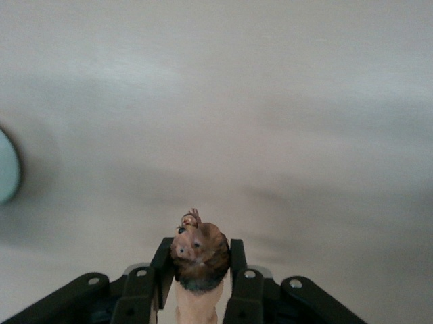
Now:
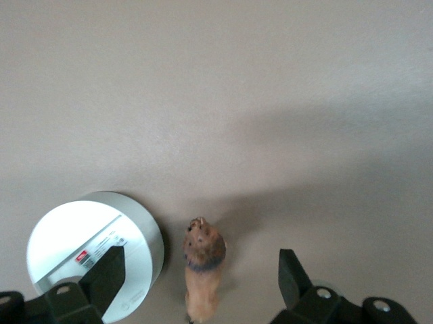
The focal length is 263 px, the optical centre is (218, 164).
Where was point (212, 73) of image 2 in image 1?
[76, 34]
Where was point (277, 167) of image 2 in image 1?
[117, 135]
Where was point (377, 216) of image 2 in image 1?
[189, 201]
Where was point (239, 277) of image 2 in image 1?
[73, 215]
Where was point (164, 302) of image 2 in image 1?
[13, 217]
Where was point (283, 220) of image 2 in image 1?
[115, 181]
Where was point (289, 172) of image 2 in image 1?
[126, 143]
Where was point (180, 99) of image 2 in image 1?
[45, 50]
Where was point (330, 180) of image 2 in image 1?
[158, 160]
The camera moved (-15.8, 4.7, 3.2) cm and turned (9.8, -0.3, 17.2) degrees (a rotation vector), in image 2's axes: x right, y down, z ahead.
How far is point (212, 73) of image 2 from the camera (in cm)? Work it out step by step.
Same point in image 1: (76, 34)
Lens distortion: small
Without the rotation = (76, 34) rotated by (-9.8, 0.3, -17.2) degrees = (61, 129)
Parallax in x = 61 − 212 = -151 px
Pixels from centre = 61 − 218 = -157 px
Depth = (focal length × move right − pixels from centre × move ahead) ÷ parallax = (263 × (-15.8) − (-157) × 3.2) ÷ (-151) = (-4155.4 − (-502.4)) ÷ (-151) = -3653 ÷ (-151) = 24.2 cm
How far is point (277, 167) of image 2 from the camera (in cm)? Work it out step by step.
Same point in image 1: (117, 135)
Lens distortion: small
Without the rotation = (117, 135) rotated by (-9.8, 0.3, -17.2) degrees = (121, 211)
Parallax in x = 121 − 277 = -156 px
Pixels from centre = 121 − 218 = -97 px
Depth = (focal length × move right − pixels from centre × move ahead) ÷ parallax = (263 × (-15.8) − (-97) × 3.2) ÷ (-156) = (-4155.4 − (-310.4)) ÷ (-156) = -3845 ÷ (-156) = 24.6 cm
